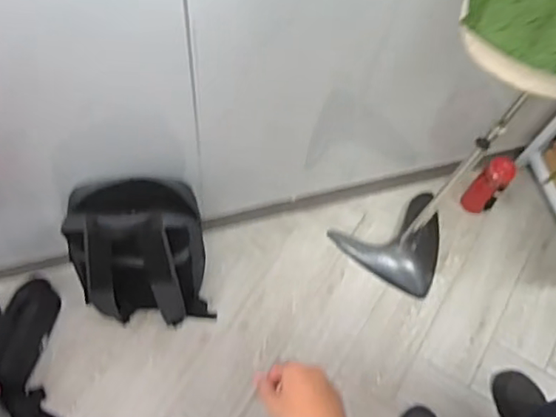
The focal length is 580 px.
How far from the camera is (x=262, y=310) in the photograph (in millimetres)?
1567

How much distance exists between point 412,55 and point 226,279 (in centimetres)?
81.8

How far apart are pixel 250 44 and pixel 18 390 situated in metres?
1.059

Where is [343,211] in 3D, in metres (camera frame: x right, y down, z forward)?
(0.189, 0.010, 1.702)

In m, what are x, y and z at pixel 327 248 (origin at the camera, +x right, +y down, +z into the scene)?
(0.141, 0.112, 1.662)

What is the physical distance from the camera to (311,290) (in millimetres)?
1612

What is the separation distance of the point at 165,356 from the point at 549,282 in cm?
108.3

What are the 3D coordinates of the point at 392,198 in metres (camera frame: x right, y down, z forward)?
(0.333, -0.029, 1.726)

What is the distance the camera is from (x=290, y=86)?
1.665m

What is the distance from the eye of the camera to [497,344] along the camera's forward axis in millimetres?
1599

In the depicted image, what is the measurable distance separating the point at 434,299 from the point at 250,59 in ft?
2.710

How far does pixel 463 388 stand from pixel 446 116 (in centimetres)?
76.1

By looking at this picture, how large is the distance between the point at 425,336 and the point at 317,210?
45.2cm

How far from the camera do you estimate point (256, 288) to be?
158.8 cm

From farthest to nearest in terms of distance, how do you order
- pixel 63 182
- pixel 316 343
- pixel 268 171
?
pixel 268 171
pixel 316 343
pixel 63 182

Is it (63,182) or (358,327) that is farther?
(358,327)

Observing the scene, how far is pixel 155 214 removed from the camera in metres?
1.167

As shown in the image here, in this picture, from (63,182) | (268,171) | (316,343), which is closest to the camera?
(63,182)

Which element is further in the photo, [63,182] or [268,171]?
[268,171]

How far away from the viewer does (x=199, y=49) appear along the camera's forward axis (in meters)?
1.480

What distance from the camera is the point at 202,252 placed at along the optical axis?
4.686ft

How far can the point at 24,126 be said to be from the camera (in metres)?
1.258

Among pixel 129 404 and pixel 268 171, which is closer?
pixel 129 404
